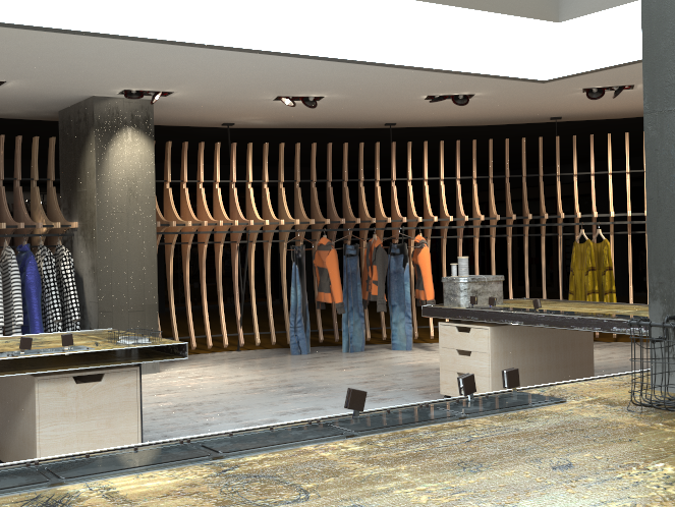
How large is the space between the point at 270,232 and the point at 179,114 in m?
1.77

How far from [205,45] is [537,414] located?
3.63m

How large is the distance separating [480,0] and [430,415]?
2.95m

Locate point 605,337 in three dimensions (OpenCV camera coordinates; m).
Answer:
(3.41, 1.07, 11.70)

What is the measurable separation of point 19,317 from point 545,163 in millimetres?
14040

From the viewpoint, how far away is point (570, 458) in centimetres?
224

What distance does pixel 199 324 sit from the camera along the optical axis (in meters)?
14.8

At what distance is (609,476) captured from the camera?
2.06 m

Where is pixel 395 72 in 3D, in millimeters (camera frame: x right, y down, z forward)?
(514, -1608, 8036)

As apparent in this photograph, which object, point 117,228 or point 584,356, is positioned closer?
point 584,356

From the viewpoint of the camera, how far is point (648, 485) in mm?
1990

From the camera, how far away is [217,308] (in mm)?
18241

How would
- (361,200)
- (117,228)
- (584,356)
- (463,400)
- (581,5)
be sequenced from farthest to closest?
(361,200), (117,228), (584,356), (581,5), (463,400)

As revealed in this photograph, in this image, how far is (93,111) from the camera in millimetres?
8734

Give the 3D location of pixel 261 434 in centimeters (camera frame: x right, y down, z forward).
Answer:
(-21, 50, 251)

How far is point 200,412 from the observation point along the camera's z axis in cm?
690

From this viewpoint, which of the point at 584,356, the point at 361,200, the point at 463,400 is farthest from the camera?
the point at 361,200

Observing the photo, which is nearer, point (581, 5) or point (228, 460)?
point (228, 460)

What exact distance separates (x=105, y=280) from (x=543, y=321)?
14.7 ft

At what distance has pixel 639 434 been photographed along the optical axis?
2498 millimetres

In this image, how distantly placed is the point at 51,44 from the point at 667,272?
4886 millimetres

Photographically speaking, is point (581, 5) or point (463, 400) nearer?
point (463, 400)

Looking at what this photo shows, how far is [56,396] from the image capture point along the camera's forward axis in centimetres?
463
